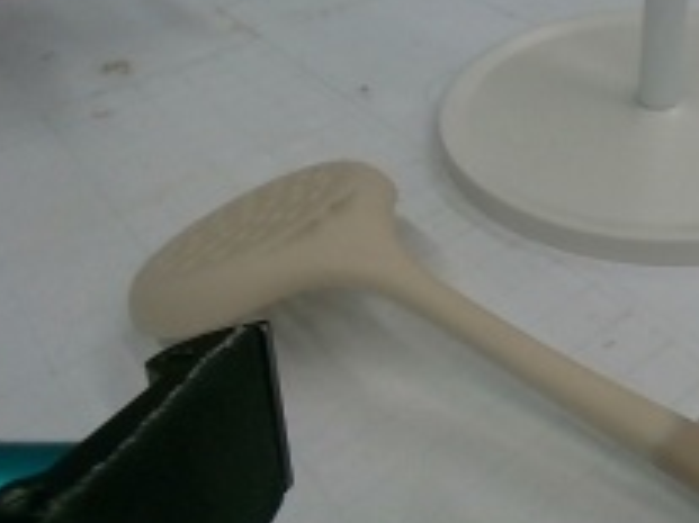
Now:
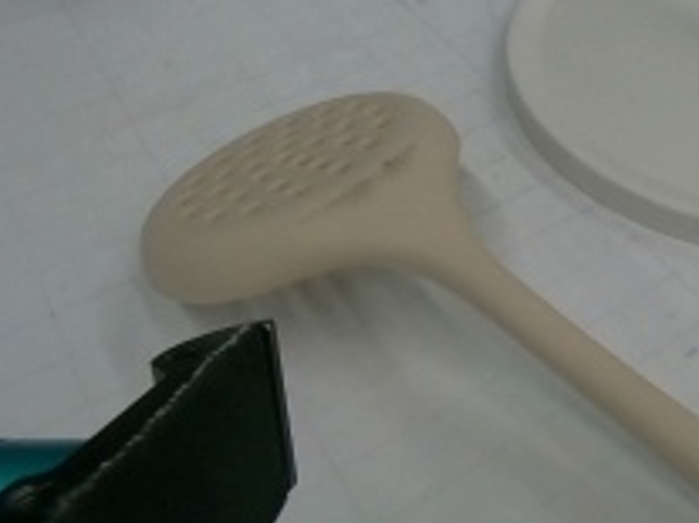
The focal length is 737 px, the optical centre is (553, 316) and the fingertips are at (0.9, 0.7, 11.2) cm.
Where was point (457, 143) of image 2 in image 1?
[393, 189]
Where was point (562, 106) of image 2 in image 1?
[487, 162]
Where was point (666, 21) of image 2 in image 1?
[574, 90]
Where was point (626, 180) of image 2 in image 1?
[544, 213]
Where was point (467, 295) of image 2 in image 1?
[407, 305]
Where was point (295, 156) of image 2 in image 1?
[258, 214]
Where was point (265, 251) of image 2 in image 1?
[234, 282]
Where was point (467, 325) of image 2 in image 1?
[416, 341]
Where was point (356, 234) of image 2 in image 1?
[312, 261]
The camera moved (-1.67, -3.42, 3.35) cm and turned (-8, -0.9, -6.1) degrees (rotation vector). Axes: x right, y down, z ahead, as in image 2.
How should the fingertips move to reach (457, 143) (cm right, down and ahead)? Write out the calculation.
Match in image 1: (393, 189)
Lens distortion: small
With the camera's turn undone = (393, 189) rotated by (8, 0.9, 6.1) degrees = (420, 64)
Shift in y = 64 - 143 = -79 px
Pixels from centre = 64 - 316 = -252 px
Depth = (focal length * move down - pixels from centre * move ahead) / shift = (737 * (-3.42) - (-252) * 3.35) / (-79) = (-2520.54 - (-844.2)) / (-79) = -1676.34 / (-79) = 21.2 cm
Right of the camera = (x - centre x) * depth / focal length = (457 - 553) * 21.2 / 737 = -2.8 cm
Down from the camera = (y - centre y) * depth / focal length = (143 - 316) * 21.2 / 737 = -5.0 cm
From the fingertips = (right, down, depth) - fingertips = (-2.8, -5.0, 21.2) - (0.9, 0.7, 11.2) = (-3.7, -5.7, 10.0) cm
Between the fingers? no
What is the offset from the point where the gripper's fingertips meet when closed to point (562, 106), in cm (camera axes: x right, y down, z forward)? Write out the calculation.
Match in image 1: (487, 162)
Lens distortion: small
With the camera's turn undone = (487, 162) rotated by (8, 0.9, 6.1) degrees = (519, 45)
Shift in y = 45 - 106 = -61 px
Pixels from centre = 45 - 316 = -271 px
Depth = (focal length * move down - pixels from centre * move ahead) / shift = (737 * (-3.42) - (-271) * 3.35) / (-61) = (-2520.54 - (-907.85)) / (-61) = -1612.69 / (-61) = 26.4 cm
Right of the camera = (x - centre x) * depth / focal length = (562 - 553) * 26.4 / 737 = 0.3 cm
Down from the camera = (y - centre y) * depth / focal length = (106 - 316) * 26.4 / 737 = -7.5 cm
From the fingertips = (right, down, depth) - fingertips = (0.3, -7.5, 26.4) - (0.9, 0.7, 11.2) = (-0.6, -8.2, 15.2) cm
Between the fingers? no
